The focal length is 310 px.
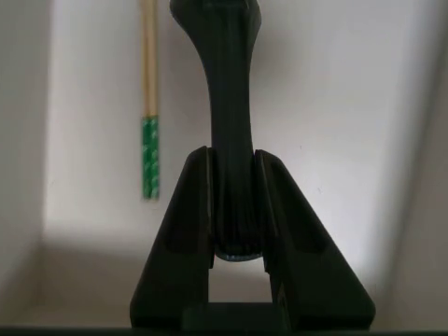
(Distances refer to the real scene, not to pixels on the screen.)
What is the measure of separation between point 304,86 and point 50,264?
0.854ft

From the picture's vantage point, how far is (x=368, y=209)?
0.23 meters

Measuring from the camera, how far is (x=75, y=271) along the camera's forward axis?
265 mm

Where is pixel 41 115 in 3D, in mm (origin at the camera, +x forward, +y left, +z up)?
(228, 140, 41)

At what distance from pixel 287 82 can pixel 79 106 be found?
158 mm

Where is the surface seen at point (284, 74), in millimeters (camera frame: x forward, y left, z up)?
(219, -43, 67)

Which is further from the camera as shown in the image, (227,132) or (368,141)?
(368,141)

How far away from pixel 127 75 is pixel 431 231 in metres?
0.24

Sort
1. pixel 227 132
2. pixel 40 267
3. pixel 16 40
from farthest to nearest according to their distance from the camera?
pixel 40 267 > pixel 16 40 > pixel 227 132

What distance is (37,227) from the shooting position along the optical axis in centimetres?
24.9

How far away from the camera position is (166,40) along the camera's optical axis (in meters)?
0.22

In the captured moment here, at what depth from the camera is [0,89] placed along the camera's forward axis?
0.19 m

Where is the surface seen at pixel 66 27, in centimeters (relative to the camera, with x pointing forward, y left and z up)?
(21.9, 11.6, 10.4)

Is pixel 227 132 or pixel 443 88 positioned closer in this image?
pixel 227 132

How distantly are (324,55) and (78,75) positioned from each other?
0.18 m

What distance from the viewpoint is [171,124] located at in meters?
0.23

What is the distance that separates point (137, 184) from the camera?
0.786 ft

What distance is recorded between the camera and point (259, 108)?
0.22 metres

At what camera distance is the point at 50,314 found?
26.0cm

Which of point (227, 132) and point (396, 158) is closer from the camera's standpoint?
point (227, 132)

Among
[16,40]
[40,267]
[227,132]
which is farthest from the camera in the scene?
[40,267]

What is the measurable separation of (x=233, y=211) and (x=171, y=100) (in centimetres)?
14.1

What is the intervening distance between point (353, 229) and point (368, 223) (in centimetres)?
1.2
